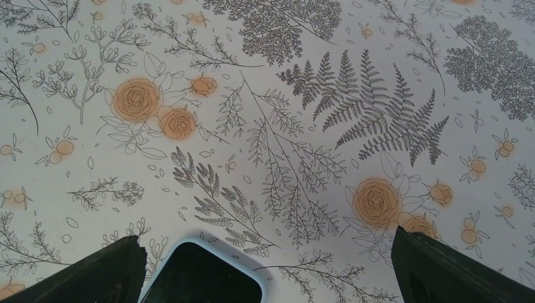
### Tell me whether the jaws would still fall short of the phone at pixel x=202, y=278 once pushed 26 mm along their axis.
Yes

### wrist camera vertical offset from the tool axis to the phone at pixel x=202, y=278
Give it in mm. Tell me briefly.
Shift 90 mm down to line up.

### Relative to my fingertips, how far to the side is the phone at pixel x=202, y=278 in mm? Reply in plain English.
Roughly 50 mm to the left for the phone at pixel x=202, y=278.

